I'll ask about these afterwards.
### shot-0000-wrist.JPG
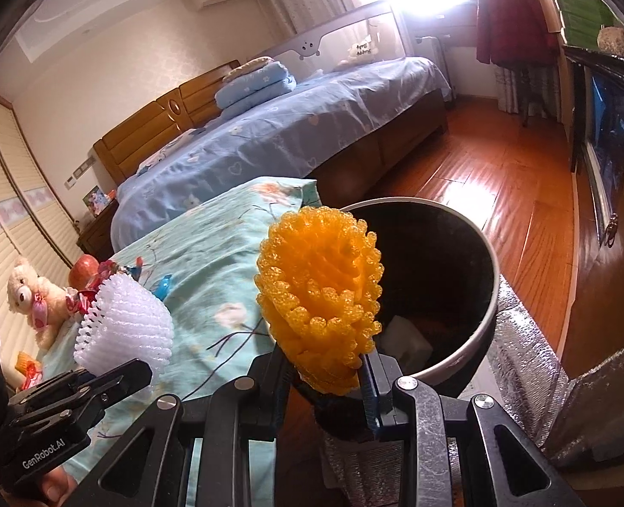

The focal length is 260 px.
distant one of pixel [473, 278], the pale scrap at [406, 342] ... the pale scrap at [406, 342]
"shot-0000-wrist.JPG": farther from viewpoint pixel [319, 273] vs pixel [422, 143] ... pixel [422, 143]
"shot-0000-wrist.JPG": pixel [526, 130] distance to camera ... 45.5 inches
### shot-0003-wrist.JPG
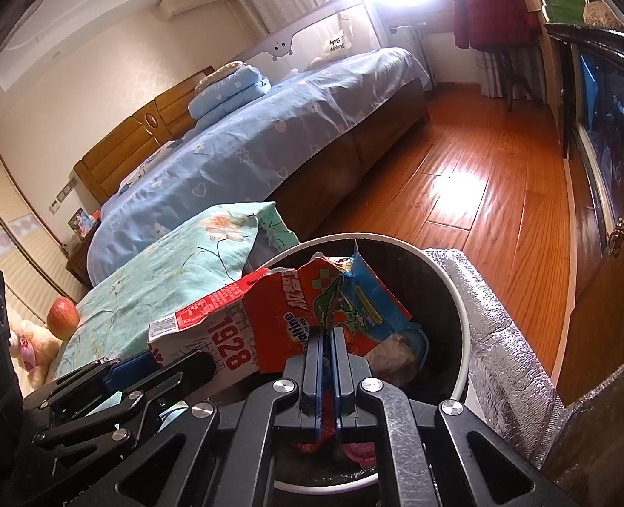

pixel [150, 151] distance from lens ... 80.1 inches
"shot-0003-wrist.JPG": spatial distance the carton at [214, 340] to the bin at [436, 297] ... 5.9 inches
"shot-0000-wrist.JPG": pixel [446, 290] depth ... 10.5 inches
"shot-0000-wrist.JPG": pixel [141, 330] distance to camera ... 5.2 inches
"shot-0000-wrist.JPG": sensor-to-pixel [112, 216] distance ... 68.3 inches
